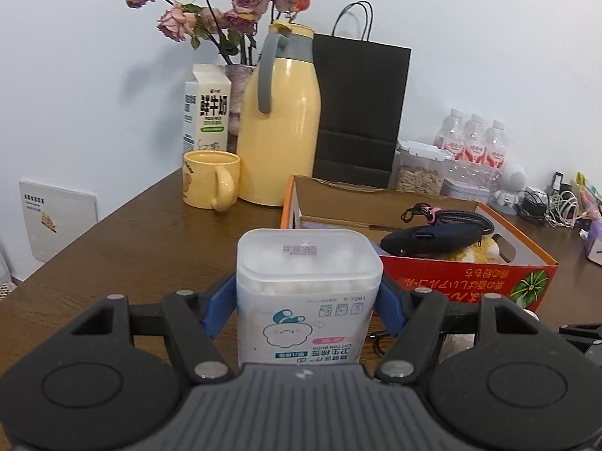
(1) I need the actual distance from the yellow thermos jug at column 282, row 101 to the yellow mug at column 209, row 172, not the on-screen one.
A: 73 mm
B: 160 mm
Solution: B
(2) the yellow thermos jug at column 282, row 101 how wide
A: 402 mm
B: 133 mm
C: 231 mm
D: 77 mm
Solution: B
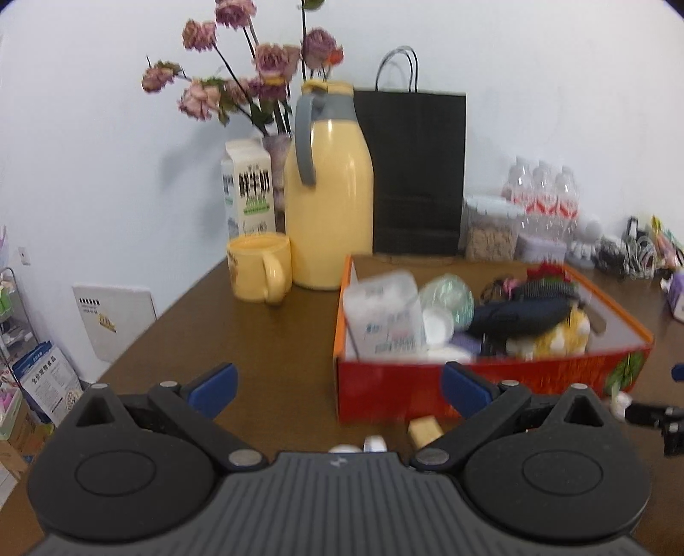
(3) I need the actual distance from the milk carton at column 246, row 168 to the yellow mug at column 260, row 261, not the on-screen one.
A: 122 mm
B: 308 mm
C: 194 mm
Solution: C
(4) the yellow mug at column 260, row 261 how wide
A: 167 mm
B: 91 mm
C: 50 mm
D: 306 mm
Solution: B
